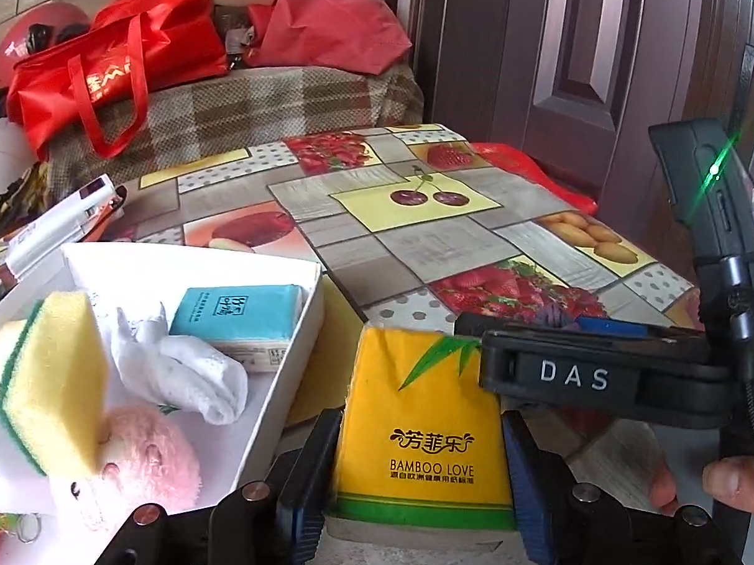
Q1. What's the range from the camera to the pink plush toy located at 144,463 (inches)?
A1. About 4.1in.

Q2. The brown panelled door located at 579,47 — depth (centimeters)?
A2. Roughly 54.8cm from the viewpoint.

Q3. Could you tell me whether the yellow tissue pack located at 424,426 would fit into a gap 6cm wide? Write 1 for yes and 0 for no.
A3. 1

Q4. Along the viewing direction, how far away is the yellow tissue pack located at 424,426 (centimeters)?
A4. 10.5cm or so.

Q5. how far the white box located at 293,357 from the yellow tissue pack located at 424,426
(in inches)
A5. That's roughly 3.4in.

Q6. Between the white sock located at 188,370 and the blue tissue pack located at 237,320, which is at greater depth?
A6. The blue tissue pack, I'd say.

